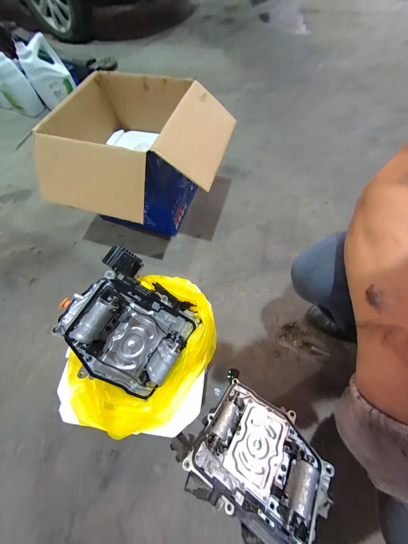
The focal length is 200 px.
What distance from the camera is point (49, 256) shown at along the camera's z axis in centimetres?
82.0

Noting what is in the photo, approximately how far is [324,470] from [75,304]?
22.68 inches

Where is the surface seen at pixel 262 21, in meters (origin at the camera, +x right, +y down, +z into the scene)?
(0.507, -2.176, 1.728)

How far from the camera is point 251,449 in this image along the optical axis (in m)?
0.39

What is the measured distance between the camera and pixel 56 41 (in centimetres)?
165.0

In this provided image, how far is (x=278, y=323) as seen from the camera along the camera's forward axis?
25.21 inches

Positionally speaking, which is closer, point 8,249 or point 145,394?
point 145,394

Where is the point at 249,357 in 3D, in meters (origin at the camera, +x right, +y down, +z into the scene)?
(0.136, 0.255, 0.597)

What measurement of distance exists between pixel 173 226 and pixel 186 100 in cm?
39.1

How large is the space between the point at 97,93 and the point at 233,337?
968mm

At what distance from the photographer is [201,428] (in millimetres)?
544

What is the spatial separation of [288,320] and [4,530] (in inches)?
35.31

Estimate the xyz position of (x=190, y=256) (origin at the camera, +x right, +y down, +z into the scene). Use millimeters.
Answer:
(-50, -59, 753)

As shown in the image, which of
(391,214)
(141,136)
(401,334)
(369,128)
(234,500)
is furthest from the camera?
(369,128)

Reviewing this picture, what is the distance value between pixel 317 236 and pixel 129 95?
0.85m

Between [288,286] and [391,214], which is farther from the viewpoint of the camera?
[288,286]

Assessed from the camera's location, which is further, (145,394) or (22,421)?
(22,421)

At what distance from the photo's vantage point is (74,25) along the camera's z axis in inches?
60.28

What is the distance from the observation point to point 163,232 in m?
0.80

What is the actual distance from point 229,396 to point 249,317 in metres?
0.25

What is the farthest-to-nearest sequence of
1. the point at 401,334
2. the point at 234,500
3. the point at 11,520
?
the point at 11,520, the point at 234,500, the point at 401,334

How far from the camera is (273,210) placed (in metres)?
0.84

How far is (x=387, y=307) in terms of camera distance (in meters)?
0.18
